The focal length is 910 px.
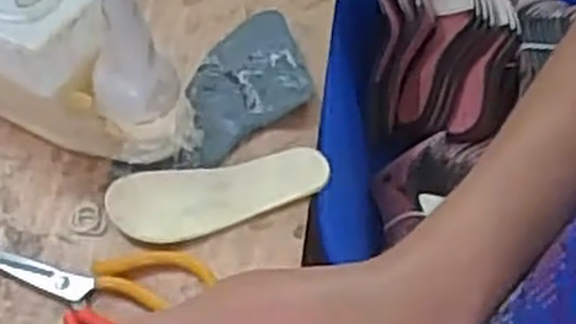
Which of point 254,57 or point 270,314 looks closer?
point 270,314

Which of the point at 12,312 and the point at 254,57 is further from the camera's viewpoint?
the point at 254,57

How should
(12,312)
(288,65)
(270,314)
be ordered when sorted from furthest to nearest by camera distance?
1. (288,65)
2. (12,312)
3. (270,314)

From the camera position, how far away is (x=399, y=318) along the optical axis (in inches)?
12.12

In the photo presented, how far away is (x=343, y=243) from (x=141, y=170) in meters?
0.259

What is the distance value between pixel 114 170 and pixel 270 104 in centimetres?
14.8

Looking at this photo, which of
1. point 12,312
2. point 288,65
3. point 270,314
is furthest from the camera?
point 288,65

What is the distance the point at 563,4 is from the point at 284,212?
568mm

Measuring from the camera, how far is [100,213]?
2.574 feet

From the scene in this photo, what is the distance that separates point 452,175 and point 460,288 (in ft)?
2.305

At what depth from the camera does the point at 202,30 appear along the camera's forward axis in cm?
89.9

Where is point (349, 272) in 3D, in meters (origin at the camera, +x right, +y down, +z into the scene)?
(0.022, 0.039, 0.324)

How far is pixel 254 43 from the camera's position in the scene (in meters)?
0.843

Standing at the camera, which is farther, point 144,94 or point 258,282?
point 144,94

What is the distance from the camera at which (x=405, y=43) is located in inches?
41.95

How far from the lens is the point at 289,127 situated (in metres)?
0.826

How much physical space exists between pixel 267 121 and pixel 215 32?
0.410 feet

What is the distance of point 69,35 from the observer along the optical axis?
2.424ft

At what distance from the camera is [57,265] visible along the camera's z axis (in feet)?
2.489

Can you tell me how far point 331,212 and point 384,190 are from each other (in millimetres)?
70

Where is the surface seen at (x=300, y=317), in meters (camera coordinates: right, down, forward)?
(0.004, 0.051, 0.303)

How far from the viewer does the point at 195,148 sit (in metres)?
0.817

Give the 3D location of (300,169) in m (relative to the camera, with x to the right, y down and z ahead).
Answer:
(0.011, 0.006, 0.796)
